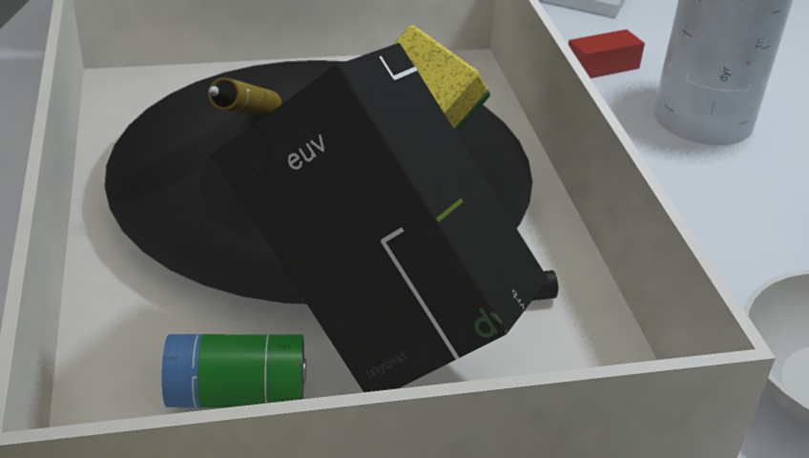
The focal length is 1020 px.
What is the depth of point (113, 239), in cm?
55.9
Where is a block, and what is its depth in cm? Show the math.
Location: (608, 52)
Edges: (604, 33), (612, 73)
Span in pixels = sqrt((612 - 604)**2 + (73 - 33)**2) = 41 px
Physical span ~ 3.0 cm
Depth = focal length * physical span / span in pixels = 1020 * 3.0 / 41 = 74.6 cm
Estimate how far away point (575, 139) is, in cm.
59.4
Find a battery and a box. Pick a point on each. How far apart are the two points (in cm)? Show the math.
Battery: at (232, 369), depth ~ 44.8 cm
Box: at (383, 220), depth ~ 42.0 cm
Offset in the image plane ~ 9.3 cm
Depth offset = 44.8 - 42.0 = 2.8 cm
Straight-line distance = sqrt(offset in the image plane**2 + depth offset**2) = sqrt(9.3**2 + 2.8**2) = 9.7 cm
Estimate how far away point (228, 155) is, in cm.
44.0
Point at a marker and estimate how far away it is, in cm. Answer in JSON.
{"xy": [242, 97], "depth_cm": 56.7}
